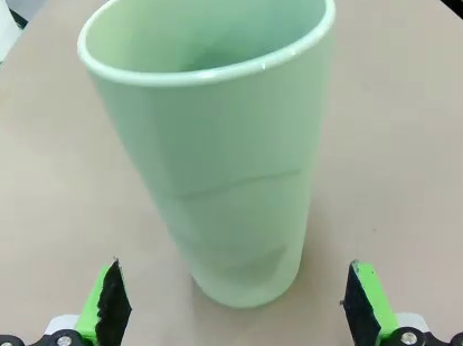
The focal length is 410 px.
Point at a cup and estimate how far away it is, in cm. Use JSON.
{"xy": [217, 135], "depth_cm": 11.5}
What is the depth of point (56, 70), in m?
0.437
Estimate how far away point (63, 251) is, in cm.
25.9
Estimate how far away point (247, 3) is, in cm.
16.4
